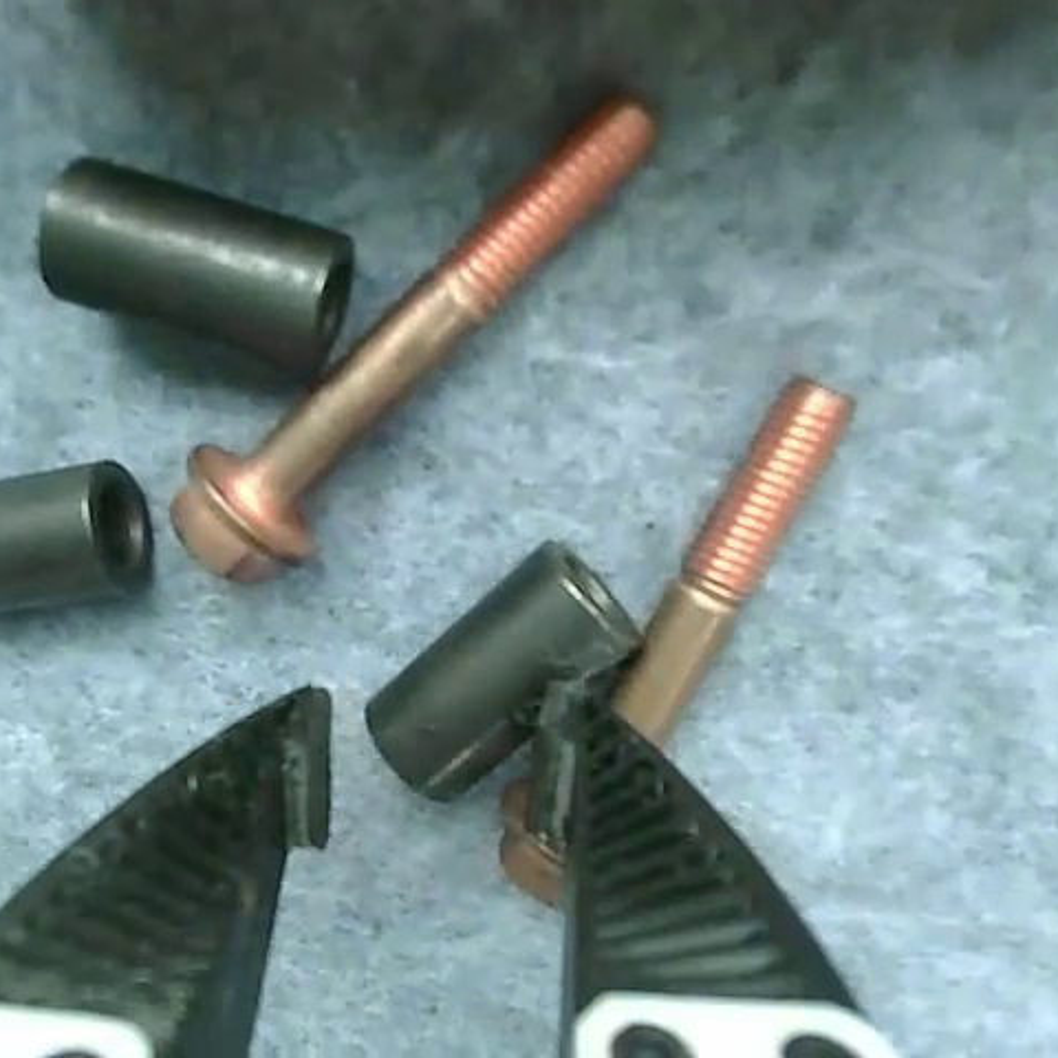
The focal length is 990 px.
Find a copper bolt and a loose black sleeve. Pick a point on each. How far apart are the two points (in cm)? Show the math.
Copper bolt: pixel (715, 549), depth: about 12.3 cm
Loose black sleeve: pixel (501, 668), depth: about 12.3 cm
Gap across the image: about 3.0 cm
Depth gap = 12.3 - 12.3 = 0.0 cm
Total distance = sqrt(gap across the image^2 + depth gap^2) = sqrt(3.0^2 + 0.0^2) = 3.0 cm
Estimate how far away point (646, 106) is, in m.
0.118
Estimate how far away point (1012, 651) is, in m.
0.128
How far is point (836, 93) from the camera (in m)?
0.115
